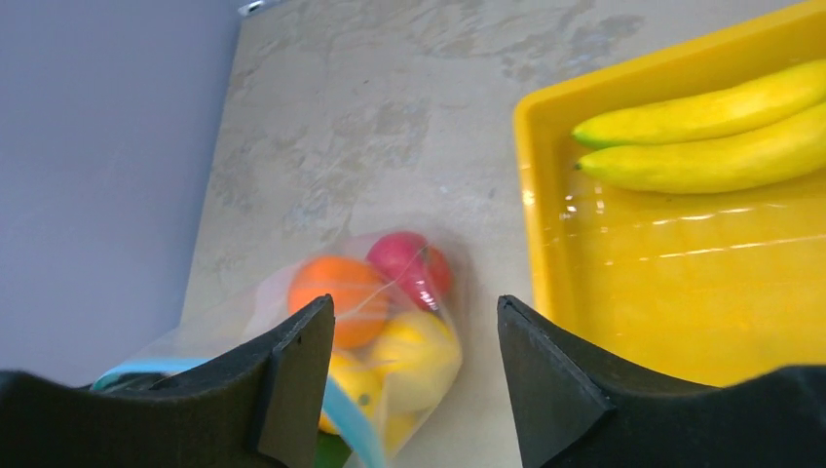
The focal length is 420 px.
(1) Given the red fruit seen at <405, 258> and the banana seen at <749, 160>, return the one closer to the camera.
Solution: the banana
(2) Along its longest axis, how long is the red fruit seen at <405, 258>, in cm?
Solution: 7.3 centimetres
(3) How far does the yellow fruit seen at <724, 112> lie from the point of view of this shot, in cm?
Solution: 27.5 centimetres
